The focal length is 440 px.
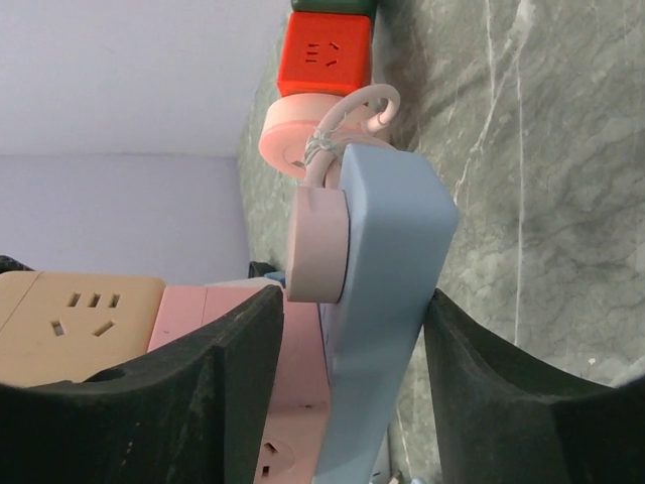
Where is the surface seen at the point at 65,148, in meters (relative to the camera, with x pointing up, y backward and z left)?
(0.171, -0.848, 0.469)

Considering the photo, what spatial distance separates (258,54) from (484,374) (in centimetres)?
67.0

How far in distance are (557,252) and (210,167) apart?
32.99 inches

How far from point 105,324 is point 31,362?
0.022m

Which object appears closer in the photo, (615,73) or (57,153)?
(615,73)

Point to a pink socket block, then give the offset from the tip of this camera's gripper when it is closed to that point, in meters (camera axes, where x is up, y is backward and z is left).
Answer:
[301, 393], offset (-0.031, 0.007, 0.017)

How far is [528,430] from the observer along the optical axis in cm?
4.7

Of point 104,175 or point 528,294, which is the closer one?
point 528,294

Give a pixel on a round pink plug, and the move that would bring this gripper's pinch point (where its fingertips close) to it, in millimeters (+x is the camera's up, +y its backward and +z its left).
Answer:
[315,242], offset (18, 28, 12)

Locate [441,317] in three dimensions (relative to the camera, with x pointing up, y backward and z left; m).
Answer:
(-0.019, -0.108, -0.030)

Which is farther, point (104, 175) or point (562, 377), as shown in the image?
point (104, 175)

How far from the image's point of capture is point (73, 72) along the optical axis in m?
0.643

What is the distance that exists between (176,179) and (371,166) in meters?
0.865

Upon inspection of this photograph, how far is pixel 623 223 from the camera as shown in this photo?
7.02 inches

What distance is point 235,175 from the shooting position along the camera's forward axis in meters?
0.966

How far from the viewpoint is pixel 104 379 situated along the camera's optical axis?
75 mm

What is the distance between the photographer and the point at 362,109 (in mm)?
282

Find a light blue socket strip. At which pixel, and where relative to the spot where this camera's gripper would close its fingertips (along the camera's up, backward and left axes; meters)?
[387,292], offset (0.003, 0.025, -0.008)

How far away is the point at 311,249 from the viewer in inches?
4.80

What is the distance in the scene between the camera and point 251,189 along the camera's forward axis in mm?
837
